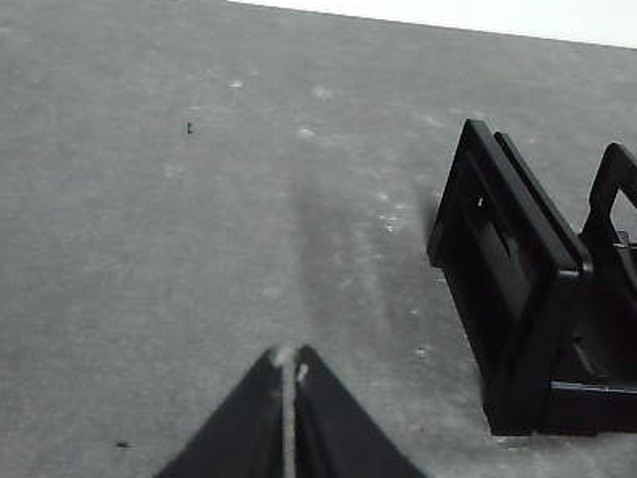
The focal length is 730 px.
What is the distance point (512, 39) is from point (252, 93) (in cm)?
32.2

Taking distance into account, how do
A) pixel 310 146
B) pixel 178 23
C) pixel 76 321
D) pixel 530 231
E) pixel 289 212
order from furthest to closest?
pixel 178 23 > pixel 310 146 > pixel 289 212 > pixel 76 321 > pixel 530 231

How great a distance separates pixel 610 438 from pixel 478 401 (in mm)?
52

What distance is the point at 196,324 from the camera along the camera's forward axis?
31.4 cm

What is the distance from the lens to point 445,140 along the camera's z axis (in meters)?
0.51

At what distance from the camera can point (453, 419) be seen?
0.29 meters

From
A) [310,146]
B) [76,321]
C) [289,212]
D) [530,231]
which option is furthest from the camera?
[310,146]

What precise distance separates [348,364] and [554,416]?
8.2 cm

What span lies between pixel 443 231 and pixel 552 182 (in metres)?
0.14

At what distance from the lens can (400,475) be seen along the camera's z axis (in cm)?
8.3

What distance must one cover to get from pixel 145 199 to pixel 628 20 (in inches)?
21.94

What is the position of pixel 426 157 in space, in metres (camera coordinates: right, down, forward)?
(0.070, -0.053, 0.478)

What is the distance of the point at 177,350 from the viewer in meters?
0.30

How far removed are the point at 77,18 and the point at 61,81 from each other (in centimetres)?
12.9

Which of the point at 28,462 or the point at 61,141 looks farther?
the point at 61,141

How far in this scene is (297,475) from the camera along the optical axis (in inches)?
4.61

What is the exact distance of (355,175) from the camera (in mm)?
445

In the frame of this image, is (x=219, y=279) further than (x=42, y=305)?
Yes

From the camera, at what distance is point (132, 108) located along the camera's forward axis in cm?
47.3

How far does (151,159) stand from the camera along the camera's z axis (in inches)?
16.60

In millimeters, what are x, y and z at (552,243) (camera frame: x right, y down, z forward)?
(82, 1, 262)

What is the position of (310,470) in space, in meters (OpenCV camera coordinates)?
(-0.001, 0.030, 0.097)

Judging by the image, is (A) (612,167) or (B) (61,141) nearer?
(A) (612,167)
